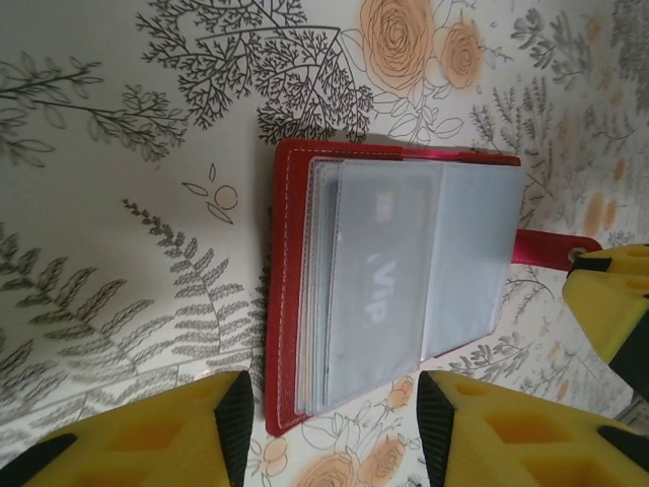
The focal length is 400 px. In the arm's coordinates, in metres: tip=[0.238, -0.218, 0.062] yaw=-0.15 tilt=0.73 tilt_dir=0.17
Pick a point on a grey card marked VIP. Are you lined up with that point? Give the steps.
Grey card marked VIP: pixel (380, 279)
Going straight down, the gripper lands at: (239, 322)
Offset right in the picture ~ 0.055 m
Offset up in the picture ~ 0.005 m
Picture right, in the arm's axes = (cos(yaw), sin(yaw)) = (cos(-0.15), sin(-0.15)) = (0.989, -0.149)
Picture up, in the arm's axes = (-sin(yaw), cos(yaw)) = (0.149, 0.989)
Move = offset right * picture right + offset up * picture up = 0.055 * (0.989, -0.149) + 0.005 * (0.149, 0.989) = (0.055, -0.003) m
Goal = tip + move = (0.238, -0.218) + (0.055, -0.003) = (0.293, -0.221) m
Length of the move = sqrt(0.055**2 + (-0.003)**2) = 0.055 m
Lined up (within 0.02 m)? 0.055 >= 0.02, so no
